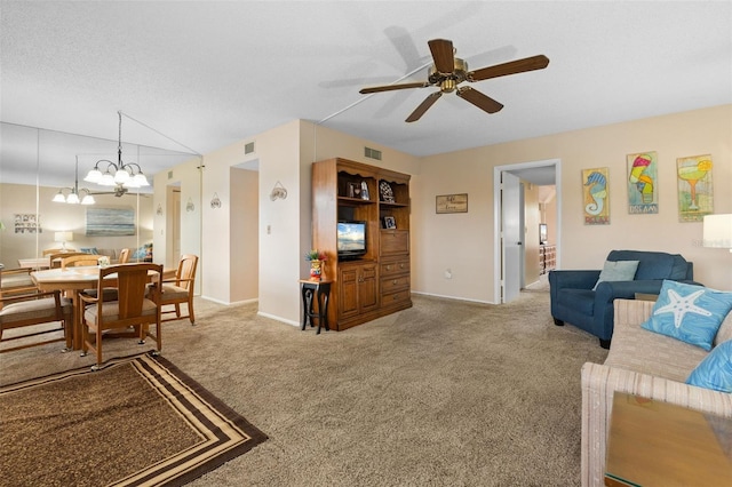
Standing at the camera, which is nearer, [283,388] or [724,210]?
[283,388]

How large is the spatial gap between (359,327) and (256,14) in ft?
10.8

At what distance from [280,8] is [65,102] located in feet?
9.88

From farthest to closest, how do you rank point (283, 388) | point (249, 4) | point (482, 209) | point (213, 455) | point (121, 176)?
point (482, 209) → point (121, 176) → point (283, 388) → point (249, 4) → point (213, 455)

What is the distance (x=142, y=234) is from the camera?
17.1 feet

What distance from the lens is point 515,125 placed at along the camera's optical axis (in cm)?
438

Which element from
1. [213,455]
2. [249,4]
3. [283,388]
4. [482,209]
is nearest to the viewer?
[213,455]

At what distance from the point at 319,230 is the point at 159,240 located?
333cm

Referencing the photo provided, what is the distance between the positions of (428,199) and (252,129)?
131 inches

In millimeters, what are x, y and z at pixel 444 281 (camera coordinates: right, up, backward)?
(1452, -710, -5961)

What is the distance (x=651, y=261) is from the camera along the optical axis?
11.9 ft

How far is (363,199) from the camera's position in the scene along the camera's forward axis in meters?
4.41

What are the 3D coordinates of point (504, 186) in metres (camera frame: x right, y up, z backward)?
(2.34, 0.95, -5.41)

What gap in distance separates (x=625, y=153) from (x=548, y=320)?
2430 mm

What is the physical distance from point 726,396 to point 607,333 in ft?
7.58

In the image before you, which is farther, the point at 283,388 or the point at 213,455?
the point at 283,388

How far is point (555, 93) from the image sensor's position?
3389 millimetres

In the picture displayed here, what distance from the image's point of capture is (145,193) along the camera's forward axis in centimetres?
530

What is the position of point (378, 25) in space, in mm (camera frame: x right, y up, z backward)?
(85, 1533, -2264)

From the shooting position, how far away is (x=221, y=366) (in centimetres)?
284

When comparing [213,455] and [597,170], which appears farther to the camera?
[597,170]

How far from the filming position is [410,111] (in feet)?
12.9

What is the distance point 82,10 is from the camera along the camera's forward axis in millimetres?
2088
